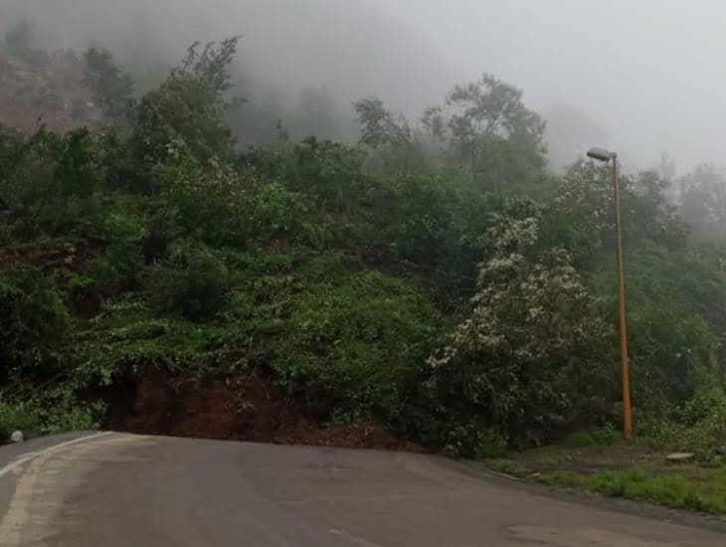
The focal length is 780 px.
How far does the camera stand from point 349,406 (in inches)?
860

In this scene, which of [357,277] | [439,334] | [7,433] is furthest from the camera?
[357,277]

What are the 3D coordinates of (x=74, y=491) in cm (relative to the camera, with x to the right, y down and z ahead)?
(-391, 295, 1055)

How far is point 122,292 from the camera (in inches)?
1157

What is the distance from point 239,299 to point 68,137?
49.5 feet

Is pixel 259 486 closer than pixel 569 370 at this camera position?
Yes

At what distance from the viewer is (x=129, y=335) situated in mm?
24859

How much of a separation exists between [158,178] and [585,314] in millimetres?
21475

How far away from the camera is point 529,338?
21.1 metres

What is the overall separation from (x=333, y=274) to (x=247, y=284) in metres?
3.30

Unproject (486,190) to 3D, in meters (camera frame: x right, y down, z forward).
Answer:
(6.46, -4.33, 40.72)

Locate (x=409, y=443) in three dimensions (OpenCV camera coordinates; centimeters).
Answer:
(120, 442, 2033)

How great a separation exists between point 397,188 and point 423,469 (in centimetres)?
2205

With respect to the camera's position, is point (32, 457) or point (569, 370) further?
point (569, 370)

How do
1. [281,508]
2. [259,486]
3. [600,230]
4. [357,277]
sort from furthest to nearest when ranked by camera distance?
[600,230] > [357,277] > [259,486] > [281,508]

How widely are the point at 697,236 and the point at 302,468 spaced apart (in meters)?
42.9

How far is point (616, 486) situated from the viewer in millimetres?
12914

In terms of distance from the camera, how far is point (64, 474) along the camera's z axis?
39.2 feet

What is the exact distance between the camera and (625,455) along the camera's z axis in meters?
17.1

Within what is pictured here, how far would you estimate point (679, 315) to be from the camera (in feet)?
87.1

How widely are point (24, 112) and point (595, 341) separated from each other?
67.5 meters

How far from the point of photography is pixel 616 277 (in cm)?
2938

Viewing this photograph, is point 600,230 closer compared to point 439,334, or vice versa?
point 439,334
